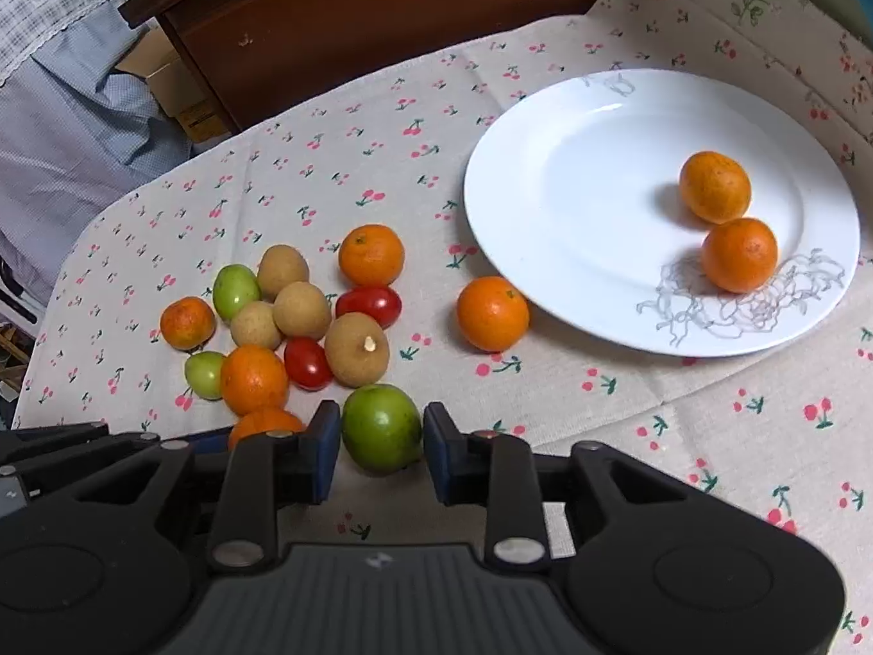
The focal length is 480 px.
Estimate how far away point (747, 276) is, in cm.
13.8
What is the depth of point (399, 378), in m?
0.20
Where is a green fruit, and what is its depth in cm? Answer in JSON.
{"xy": [382, 427], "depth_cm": 14.2}
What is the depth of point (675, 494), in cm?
6.5
